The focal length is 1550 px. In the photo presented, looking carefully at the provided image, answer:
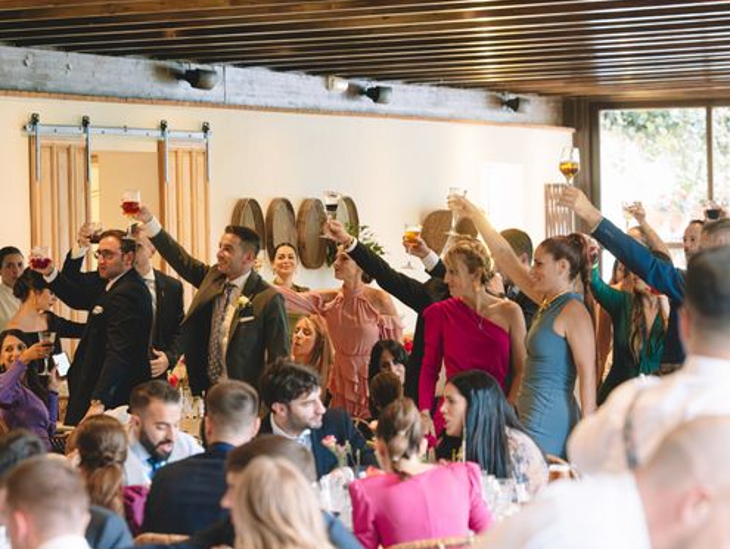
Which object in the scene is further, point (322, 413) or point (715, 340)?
point (322, 413)

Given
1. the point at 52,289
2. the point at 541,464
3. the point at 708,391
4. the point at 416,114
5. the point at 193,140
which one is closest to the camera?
the point at 708,391

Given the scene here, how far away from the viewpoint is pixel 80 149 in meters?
11.0

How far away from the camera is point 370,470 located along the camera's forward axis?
5461 mm

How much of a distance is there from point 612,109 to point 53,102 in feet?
28.7

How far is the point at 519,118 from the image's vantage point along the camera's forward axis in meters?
16.8

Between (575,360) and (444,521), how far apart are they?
2069mm

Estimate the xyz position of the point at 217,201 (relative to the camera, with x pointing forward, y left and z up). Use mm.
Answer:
(12354, 1170, 579)

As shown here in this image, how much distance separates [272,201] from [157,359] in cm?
501

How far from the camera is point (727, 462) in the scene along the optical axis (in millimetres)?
1888

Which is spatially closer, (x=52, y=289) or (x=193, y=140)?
(x=52, y=289)

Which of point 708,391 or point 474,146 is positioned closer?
point 708,391

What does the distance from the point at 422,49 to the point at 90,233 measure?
11.5 feet

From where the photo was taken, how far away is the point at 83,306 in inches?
367

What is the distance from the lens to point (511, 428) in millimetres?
5708

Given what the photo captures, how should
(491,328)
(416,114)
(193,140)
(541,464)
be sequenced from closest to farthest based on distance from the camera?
(541,464) → (491,328) → (193,140) → (416,114)

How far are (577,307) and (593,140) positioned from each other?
39.0ft

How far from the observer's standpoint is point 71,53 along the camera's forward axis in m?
11.0

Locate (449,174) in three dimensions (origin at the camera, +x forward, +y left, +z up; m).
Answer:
(15.32, -0.83, 0.98)

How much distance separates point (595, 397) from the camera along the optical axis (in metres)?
6.50

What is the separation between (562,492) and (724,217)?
464 cm

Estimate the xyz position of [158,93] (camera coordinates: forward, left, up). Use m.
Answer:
(11.80, 1.56, 1.37)

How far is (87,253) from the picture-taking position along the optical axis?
11.2 metres
